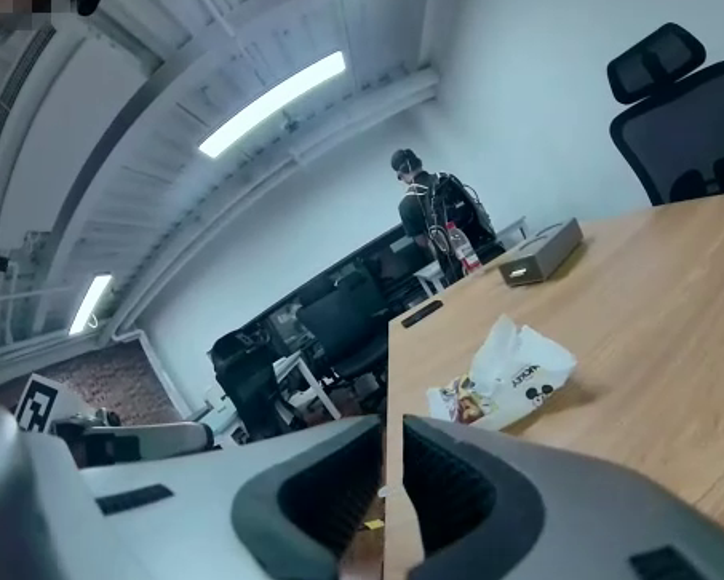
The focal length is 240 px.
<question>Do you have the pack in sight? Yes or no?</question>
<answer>Yes.</answer>
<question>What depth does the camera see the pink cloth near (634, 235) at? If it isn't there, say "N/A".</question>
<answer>N/A</answer>
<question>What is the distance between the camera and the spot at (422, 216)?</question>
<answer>4.4 feet.</answer>
